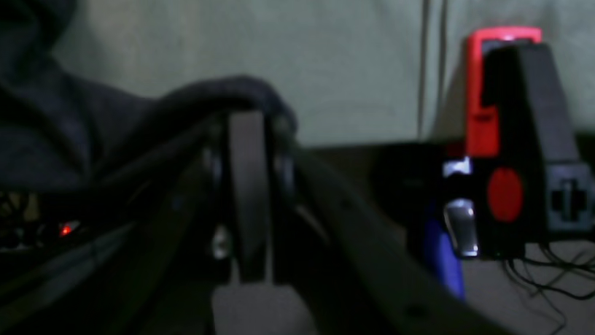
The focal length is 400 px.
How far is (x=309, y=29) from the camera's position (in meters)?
0.185

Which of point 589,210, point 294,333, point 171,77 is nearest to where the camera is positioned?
point 589,210

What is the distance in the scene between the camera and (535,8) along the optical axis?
19.0cm

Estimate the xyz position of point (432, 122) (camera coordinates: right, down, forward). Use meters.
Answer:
(0.061, -0.021, 0.190)

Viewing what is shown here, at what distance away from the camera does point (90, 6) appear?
17.8cm

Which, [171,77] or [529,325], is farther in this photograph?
[529,325]

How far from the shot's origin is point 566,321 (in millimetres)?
968

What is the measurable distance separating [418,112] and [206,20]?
10.6 cm

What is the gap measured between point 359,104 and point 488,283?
35.96 inches

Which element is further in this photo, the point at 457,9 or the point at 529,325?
the point at 529,325

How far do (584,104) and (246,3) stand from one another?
0.525ft

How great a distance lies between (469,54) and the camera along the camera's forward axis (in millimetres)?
186

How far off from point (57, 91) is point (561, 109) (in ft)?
0.638

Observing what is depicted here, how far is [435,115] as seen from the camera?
19.0 cm

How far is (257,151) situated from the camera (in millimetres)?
101

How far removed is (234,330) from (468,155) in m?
0.863

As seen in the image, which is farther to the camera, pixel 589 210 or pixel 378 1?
pixel 378 1

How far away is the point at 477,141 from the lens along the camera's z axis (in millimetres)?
186

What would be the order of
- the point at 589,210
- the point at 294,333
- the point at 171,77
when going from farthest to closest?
1. the point at 294,333
2. the point at 171,77
3. the point at 589,210

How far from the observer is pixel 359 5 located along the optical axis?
0.186 m

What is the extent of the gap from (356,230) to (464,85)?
139 mm

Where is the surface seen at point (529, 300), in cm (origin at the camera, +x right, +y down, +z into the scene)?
(52.9, 30.6, 96.0)

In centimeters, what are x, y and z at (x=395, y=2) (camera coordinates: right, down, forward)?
(4.4, -7.5, 18.7)
